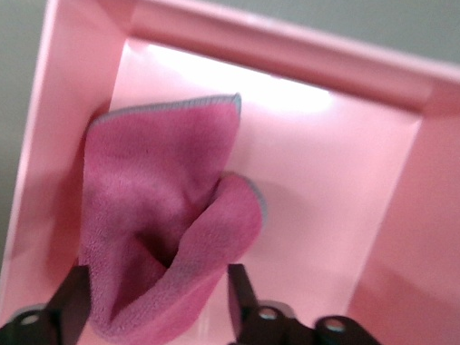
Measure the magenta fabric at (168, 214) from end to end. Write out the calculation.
Physical size ≈ 15.0 cm
Endpoints: (154, 105), (184, 330)
Size in the image = √((184 − 154)² + (330 − 105)²) = 227 px
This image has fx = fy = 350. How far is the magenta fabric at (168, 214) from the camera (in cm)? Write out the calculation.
Depth = focal length × physical size ÷ size in the image = 350 × 15.0 ÷ 227 = 23.1 cm
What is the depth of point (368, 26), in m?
0.245
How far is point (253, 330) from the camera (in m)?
0.104
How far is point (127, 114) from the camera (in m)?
0.240
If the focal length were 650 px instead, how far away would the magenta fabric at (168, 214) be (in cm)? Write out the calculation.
Depth = focal length × physical size ÷ size in the image = 650 × 15.0 ÷ 227 = 43.0 cm
